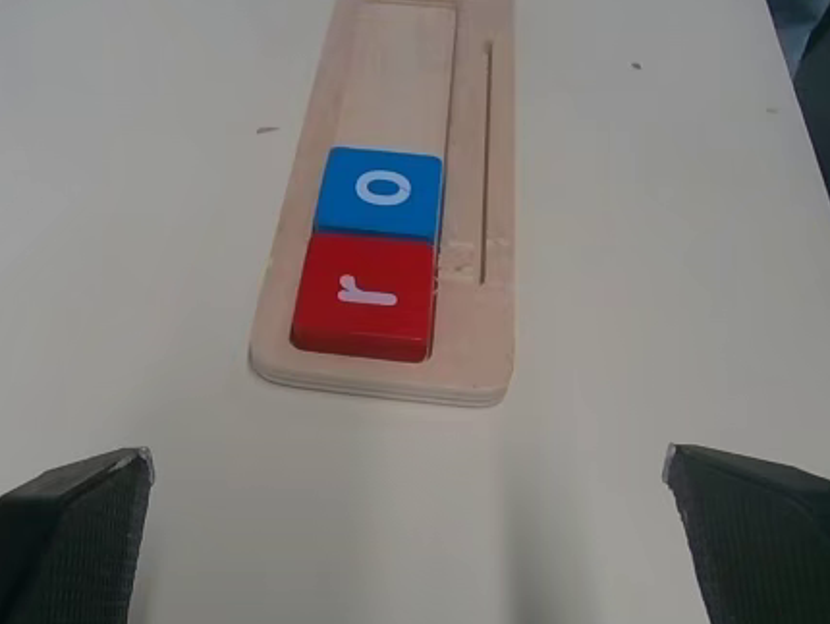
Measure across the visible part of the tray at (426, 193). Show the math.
Physical size: about 6.0 cm
Endpoints: (287, 182), (514, 201)
Size in pixels = sqrt((514 - 287)^2 + (201 - 182)^2) = 228 px
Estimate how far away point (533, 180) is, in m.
0.216
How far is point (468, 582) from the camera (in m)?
0.149
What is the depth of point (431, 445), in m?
0.166
